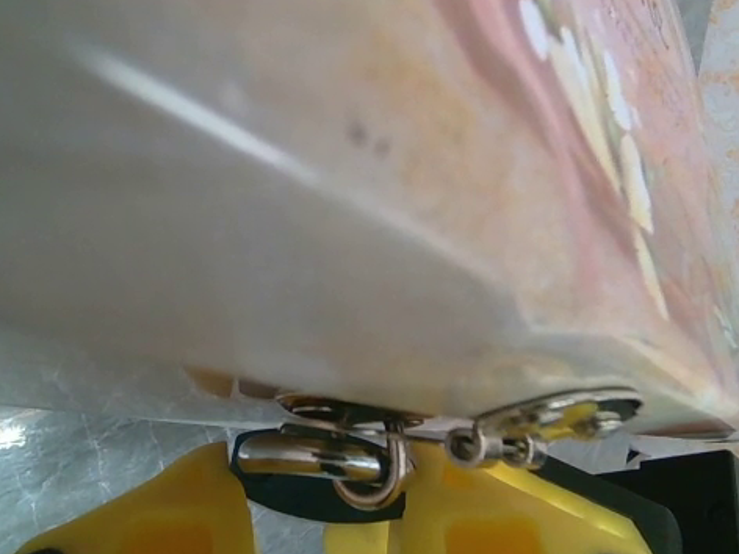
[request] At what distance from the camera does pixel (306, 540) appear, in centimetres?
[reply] The z-distance from the camera to pixel (306, 540) is 26.2 cm.
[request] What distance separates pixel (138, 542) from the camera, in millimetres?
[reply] Measured from the camera, pixel (138, 542) is 68 mm away.
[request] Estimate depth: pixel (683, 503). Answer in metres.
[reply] The depth of pixel (683, 503) is 0.159 m.
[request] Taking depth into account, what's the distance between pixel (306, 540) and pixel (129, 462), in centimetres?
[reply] distance from pixel (306, 540) to pixel (129, 462) is roughly 10.4 cm
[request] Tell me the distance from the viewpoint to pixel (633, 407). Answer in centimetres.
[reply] The camera sees pixel (633, 407) at a depth of 7.9 cm.
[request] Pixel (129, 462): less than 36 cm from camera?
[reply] Yes
